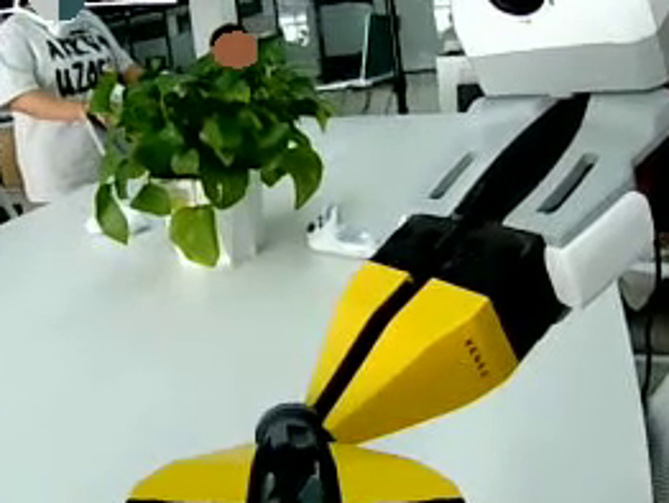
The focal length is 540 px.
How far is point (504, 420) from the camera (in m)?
0.372
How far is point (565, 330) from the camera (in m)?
0.473
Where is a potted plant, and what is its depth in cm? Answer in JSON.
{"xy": [195, 134], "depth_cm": 67.2}
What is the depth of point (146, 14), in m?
5.638
